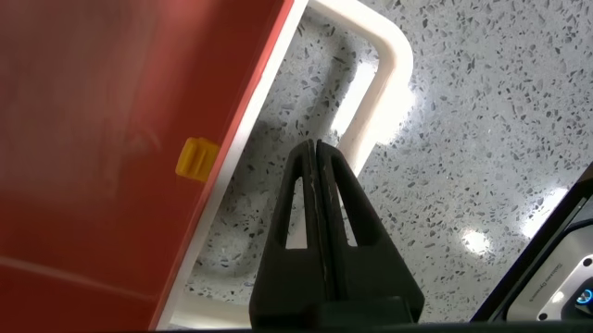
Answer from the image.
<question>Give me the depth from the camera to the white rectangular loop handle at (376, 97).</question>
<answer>I'd say 12.4 centimeters.</answer>
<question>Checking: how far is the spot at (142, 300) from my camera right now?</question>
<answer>Maybe 15.9 centimeters.</answer>
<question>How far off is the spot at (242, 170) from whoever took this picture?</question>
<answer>It's about 15.2 centimeters away.</answer>
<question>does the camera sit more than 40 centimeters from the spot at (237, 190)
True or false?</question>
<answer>False.</answer>
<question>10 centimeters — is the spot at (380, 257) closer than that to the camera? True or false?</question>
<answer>True.</answer>
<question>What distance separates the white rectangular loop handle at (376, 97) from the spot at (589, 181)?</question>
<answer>About 26.1 centimeters, straight-line.</answer>
